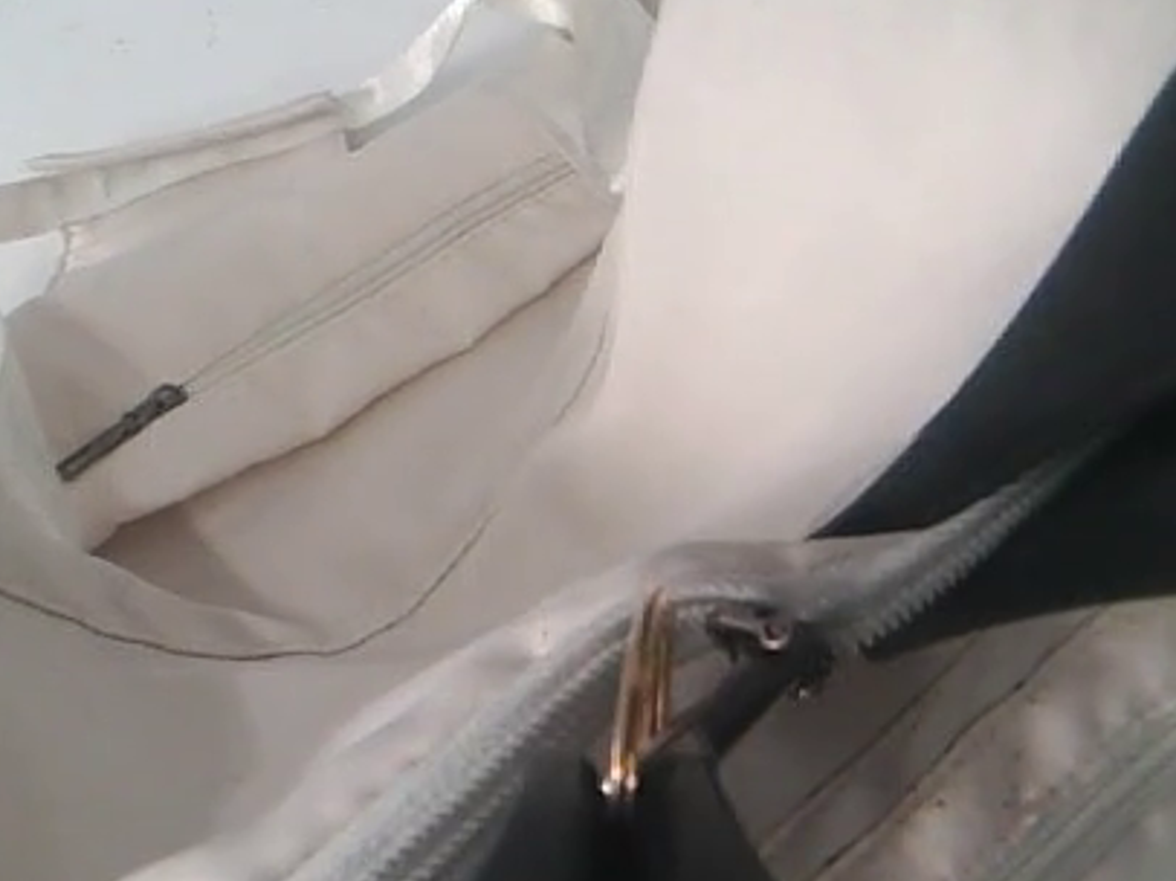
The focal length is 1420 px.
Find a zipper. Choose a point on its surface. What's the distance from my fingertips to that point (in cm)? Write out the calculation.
Where the fingertips would meet: at (612, 861), depth ≈ 12.0 cm
Zipper: at (548, 169), depth ≈ 42.0 cm
Ahead = object depth - fingertip depth = 42.0 - 12.0 = 30.0 cm
Right of the fingertips ≈ -1.5 cm
Down from the fingertips ≈ -12.4 cm
Total distance = √(ahead² + right² + down²) = √(30.0² + (-1.5)² + (-12.4)²) = 32.5 cm
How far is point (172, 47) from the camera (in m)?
0.568
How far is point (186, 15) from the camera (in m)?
0.581
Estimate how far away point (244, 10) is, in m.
0.578
